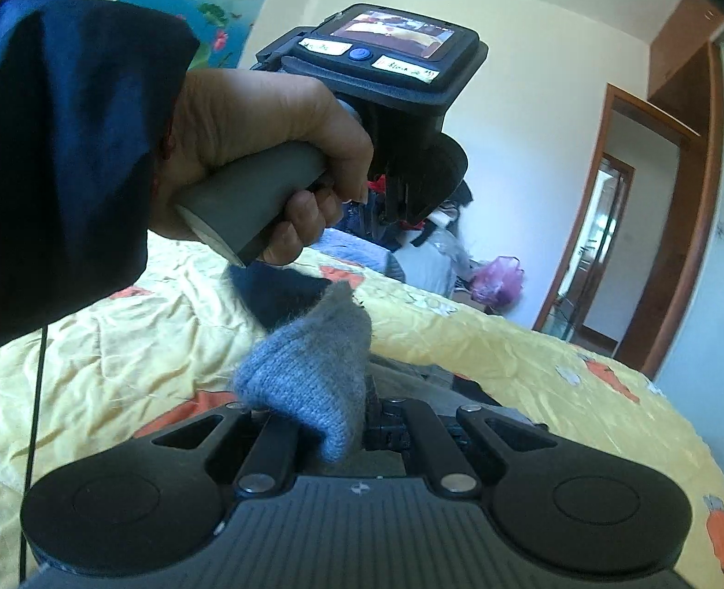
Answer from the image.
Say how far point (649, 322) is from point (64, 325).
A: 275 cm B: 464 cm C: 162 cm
A

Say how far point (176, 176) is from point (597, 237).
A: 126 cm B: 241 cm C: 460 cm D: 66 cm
C

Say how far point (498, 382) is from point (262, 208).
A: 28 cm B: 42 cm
B

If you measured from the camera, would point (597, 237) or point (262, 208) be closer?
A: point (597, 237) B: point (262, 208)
B

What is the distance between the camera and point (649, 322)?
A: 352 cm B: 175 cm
B

